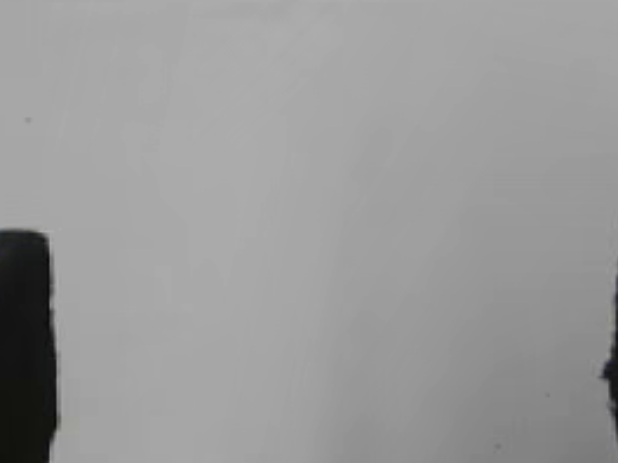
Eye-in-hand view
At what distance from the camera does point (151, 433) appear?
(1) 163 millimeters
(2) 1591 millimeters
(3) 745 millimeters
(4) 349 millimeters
4
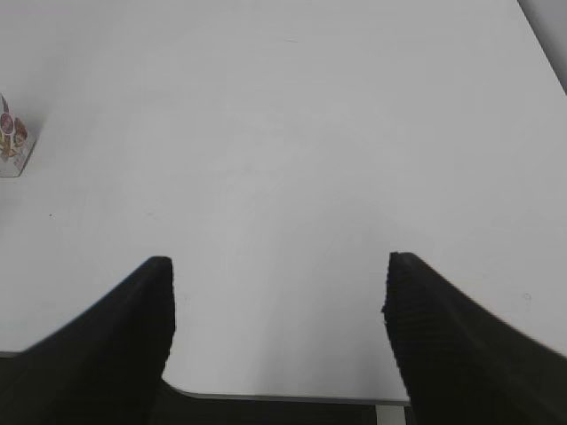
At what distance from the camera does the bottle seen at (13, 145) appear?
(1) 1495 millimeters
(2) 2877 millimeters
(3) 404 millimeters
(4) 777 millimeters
3
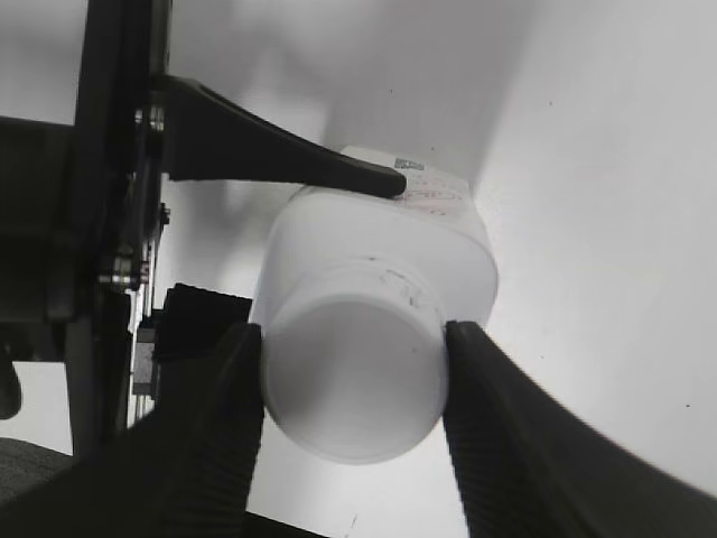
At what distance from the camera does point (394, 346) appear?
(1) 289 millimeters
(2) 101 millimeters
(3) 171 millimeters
2
